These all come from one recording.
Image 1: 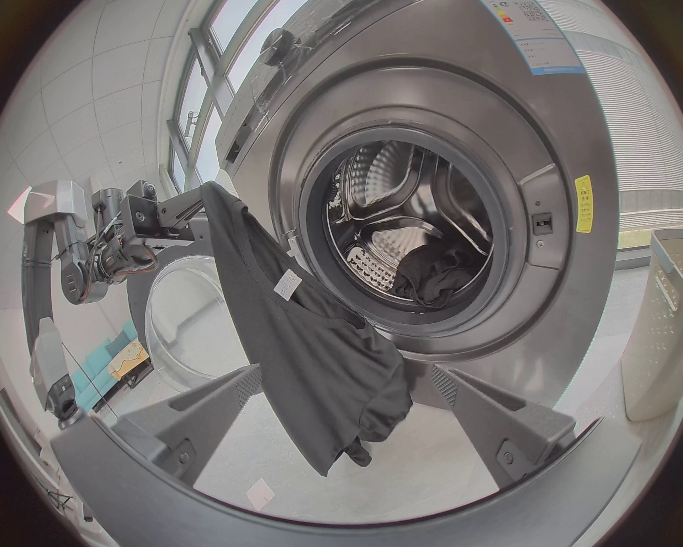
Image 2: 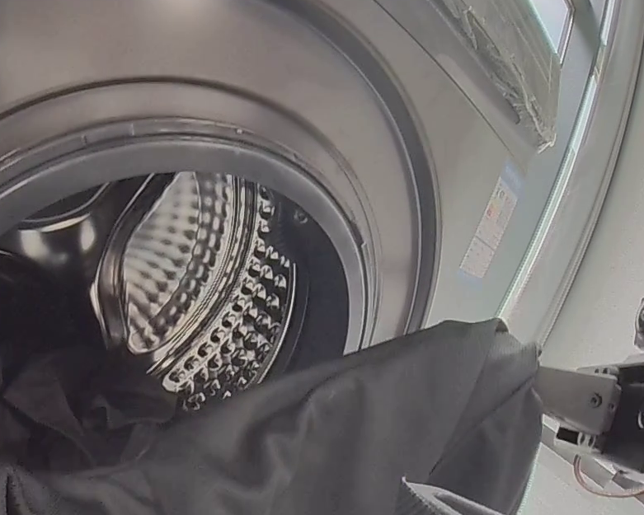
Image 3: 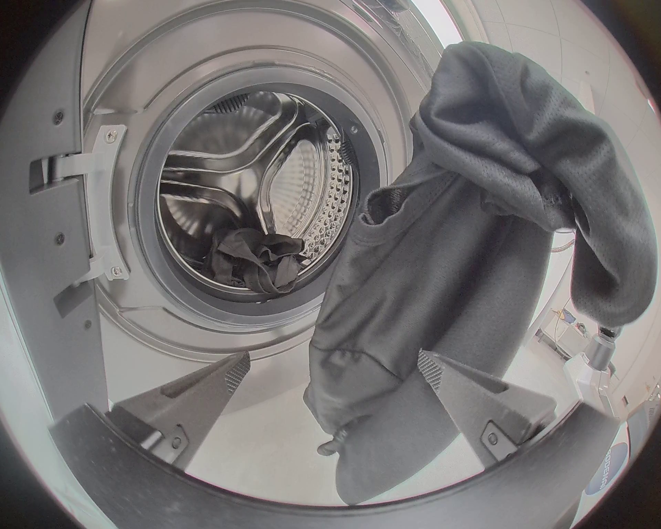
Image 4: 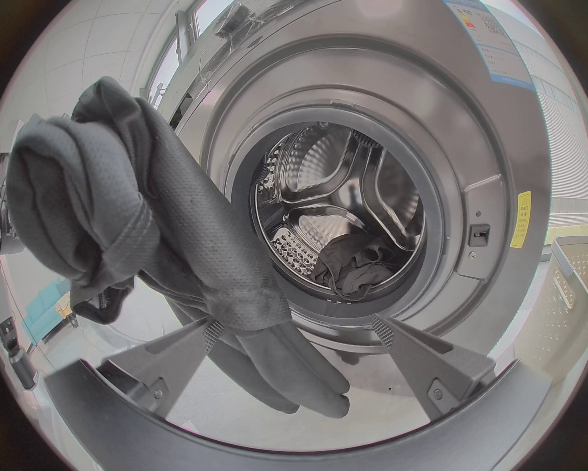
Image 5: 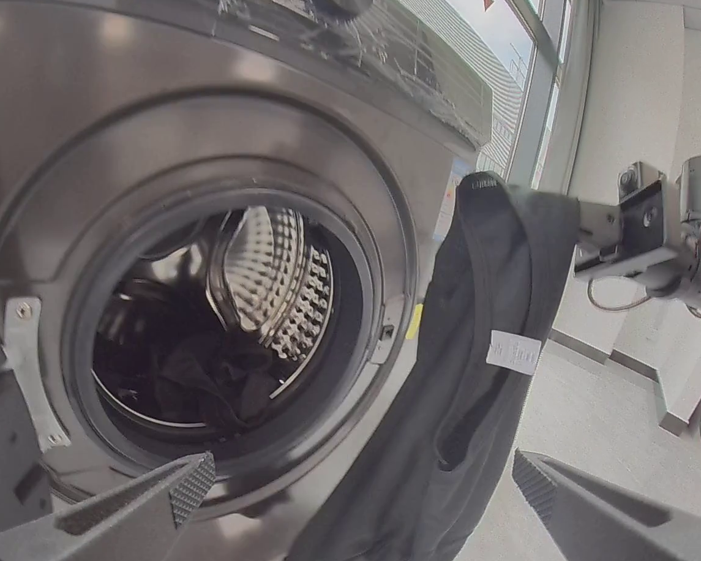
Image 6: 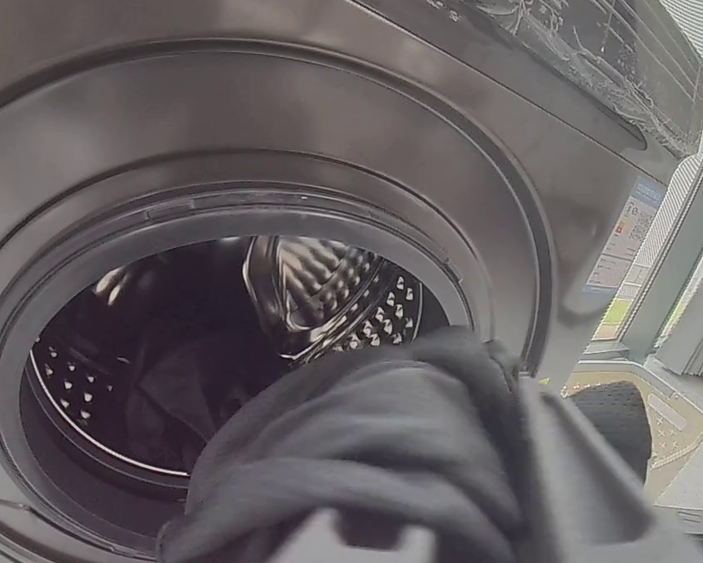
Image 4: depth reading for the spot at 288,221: 22.7 inches
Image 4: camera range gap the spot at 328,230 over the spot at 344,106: 15.9 inches
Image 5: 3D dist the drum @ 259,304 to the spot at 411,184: 15.8 inches
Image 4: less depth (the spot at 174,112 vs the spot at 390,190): The spot at 174,112
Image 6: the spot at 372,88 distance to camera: 7.6 inches
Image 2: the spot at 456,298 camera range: 15.6 inches
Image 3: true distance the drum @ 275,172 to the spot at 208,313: 14.4 inches
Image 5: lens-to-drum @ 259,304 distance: 24.4 inches
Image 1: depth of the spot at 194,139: 57.9 inches
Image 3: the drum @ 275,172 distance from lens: 16.1 inches
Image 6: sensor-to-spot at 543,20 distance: 6.9 inches
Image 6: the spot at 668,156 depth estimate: 11.2 inches
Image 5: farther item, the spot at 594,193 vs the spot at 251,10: The spot at 594,193
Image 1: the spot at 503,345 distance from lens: 8.3 inches
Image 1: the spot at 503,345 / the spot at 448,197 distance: 13.5 inches
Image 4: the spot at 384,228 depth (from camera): 15.9 inches
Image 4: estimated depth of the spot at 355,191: 15.8 inches
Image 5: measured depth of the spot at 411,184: 13.5 inches
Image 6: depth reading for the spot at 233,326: 20.8 inches
